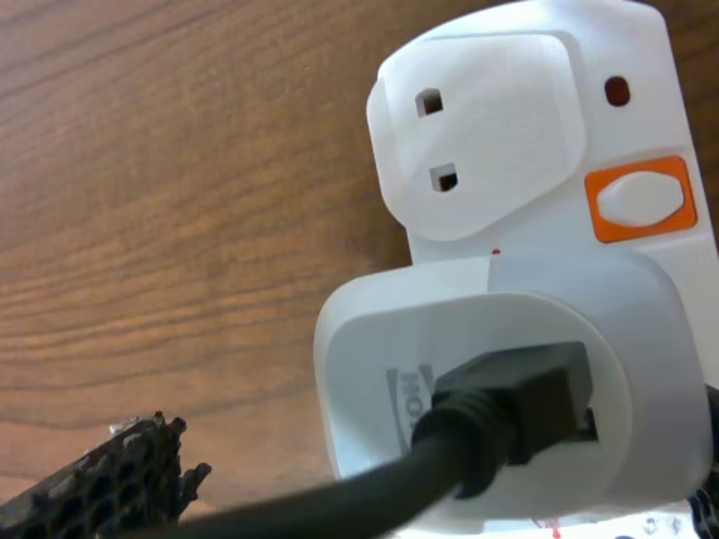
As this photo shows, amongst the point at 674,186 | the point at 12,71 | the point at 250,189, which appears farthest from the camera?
the point at 12,71

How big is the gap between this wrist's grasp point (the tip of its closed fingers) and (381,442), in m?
0.012

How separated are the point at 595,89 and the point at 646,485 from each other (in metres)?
0.076

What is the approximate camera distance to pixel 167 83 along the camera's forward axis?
186mm

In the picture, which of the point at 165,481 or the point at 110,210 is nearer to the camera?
the point at 165,481

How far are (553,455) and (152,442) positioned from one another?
0.070 m

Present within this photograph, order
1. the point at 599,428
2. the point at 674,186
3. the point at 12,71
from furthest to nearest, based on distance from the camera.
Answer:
1. the point at 12,71
2. the point at 674,186
3. the point at 599,428

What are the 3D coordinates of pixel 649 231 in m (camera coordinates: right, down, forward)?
(0.060, -0.008, 0.095)

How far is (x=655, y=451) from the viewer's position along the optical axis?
6.7cm

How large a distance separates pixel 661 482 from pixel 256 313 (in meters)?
0.130

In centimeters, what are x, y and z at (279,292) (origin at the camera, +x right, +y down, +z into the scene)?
(-2.6, 0.8, 16.6)

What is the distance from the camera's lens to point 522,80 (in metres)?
0.099

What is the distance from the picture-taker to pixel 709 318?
0.093 metres

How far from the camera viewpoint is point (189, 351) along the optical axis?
184 millimetres

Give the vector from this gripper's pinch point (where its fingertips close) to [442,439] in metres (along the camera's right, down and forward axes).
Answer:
(-0.001, -0.020, -0.054)

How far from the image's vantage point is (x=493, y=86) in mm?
102

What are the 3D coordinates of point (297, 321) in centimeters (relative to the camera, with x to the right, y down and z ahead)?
(-2.0, 1.7, 16.3)

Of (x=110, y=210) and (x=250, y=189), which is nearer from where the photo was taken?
(x=250, y=189)

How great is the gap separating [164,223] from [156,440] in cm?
11.2

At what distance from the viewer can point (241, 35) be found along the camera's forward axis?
0.559 feet

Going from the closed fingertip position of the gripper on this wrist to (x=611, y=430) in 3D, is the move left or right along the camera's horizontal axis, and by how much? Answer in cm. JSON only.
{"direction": "right", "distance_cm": 2.9}

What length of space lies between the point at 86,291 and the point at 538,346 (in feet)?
0.640

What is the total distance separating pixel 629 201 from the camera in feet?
0.315

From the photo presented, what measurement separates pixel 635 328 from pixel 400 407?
0.039 metres

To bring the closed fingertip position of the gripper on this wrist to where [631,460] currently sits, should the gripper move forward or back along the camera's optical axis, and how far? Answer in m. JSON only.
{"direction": "back", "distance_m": 0.027}

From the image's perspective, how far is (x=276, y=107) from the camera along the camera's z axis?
16.4 cm

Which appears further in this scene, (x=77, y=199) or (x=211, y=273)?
(x=77, y=199)
